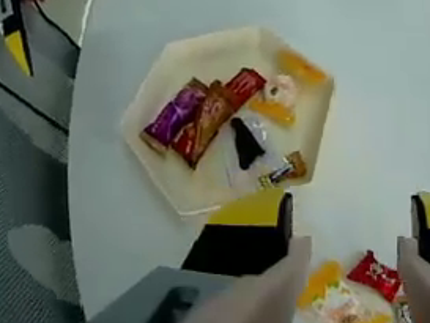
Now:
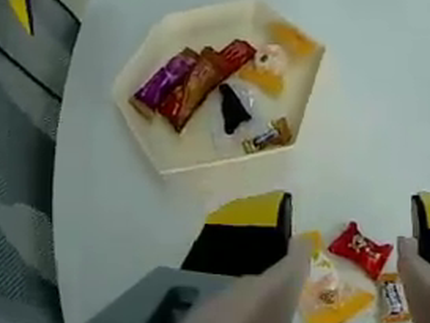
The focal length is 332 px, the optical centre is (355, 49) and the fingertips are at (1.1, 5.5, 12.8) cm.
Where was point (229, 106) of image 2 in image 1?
[242, 141]
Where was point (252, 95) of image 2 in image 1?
[264, 127]
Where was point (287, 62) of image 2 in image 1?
[297, 92]
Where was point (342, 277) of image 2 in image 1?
[362, 302]
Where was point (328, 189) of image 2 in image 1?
[344, 219]
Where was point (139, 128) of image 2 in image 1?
[152, 164]
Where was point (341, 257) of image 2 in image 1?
[359, 283]
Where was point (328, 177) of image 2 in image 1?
[343, 206]
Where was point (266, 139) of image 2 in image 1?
[282, 174]
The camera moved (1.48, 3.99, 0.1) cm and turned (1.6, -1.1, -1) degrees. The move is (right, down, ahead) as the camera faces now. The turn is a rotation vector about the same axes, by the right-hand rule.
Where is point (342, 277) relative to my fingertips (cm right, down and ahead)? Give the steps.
Same point in image 1: (362, 302)
Lens distortion: too large to triangulate
Depth ≈ 20.2 cm
Right of the camera ≈ -0.9 cm
Down from the camera ≈ 16.7 cm
From the fingertips = (right, down, depth) - fingertips = (-0.9, 16.7, 20.2) - (1.1, 5.5, 12.8) = (-2.0, 11.2, 7.4) cm
Between the fingers? no
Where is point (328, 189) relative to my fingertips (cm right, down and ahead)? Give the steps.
Same point in image 1: (344, 219)
Lens distortion: too large to triangulate
Depth ≈ 26.2 cm
Right of the camera ≈ -2.3 cm
Down from the camera ≈ 11.8 cm
From the fingertips = (right, down, depth) - fingertips = (-2.3, 11.8, 26.2) - (1.1, 5.5, 12.8) = (-3.4, 6.3, 13.4) cm
Between the fingers? no
